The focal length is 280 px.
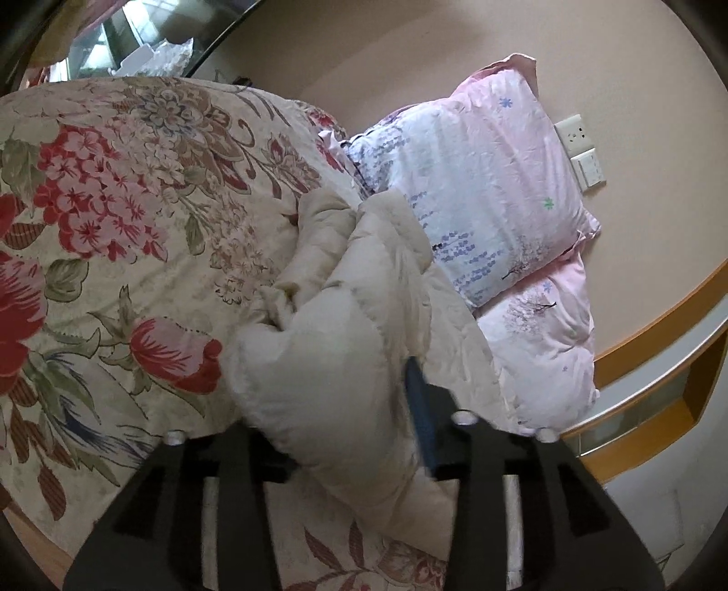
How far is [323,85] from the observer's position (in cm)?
47.3

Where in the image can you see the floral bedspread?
(113, 204)

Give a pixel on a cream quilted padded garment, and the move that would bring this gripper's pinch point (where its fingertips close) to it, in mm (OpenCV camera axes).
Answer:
(336, 318), offset (-8, -26, -39)

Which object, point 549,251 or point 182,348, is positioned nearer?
point 182,348

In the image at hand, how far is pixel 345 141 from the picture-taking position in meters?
0.405

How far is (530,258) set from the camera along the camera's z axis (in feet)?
1.471

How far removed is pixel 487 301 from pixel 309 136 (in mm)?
423

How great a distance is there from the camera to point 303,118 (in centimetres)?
33.9

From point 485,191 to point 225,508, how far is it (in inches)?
18.91

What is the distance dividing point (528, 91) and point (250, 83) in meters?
0.601

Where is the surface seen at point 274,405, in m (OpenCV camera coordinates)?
(-0.026, 0.033, 0.074)

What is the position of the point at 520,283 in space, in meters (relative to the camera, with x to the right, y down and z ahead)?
(0.322, -0.019, 0.504)

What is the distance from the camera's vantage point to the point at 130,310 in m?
0.086

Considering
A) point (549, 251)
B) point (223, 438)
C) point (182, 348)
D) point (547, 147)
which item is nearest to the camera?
point (223, 438)

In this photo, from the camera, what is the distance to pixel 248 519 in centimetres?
4.2

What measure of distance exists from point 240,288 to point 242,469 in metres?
0.104

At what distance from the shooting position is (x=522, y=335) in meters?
0.490

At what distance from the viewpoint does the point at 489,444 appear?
65 mm

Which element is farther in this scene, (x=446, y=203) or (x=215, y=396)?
(x=446, y=203)
